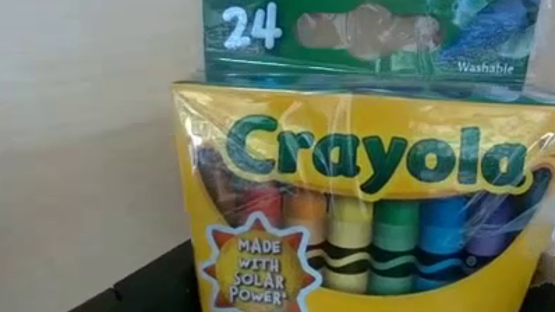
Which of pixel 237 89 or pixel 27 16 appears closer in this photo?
pixel 237 89

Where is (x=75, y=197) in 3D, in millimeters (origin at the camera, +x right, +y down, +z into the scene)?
(-48, 10, 112)

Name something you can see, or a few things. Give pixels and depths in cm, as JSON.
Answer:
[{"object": "yellow-green crayon box", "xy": [373, 201], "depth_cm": 7.0}]

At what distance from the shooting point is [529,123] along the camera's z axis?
0.214 ft

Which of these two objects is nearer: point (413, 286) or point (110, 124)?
point (413, 286)

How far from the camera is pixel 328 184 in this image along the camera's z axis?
2.77 inches

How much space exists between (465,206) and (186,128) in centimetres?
4.5

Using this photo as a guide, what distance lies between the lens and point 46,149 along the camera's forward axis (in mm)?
108

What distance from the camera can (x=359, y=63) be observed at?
0.079 meters

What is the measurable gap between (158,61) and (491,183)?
0.235 feet

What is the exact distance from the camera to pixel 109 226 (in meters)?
0.114

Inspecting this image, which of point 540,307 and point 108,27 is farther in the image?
point 108,27

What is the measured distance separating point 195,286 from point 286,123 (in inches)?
1.51

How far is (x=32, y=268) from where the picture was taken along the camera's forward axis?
4.66 inches

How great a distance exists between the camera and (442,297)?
0.072m

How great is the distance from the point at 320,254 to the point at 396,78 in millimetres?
33

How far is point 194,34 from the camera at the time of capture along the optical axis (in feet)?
0.323

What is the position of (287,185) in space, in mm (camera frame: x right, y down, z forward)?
(2, 5, 71)
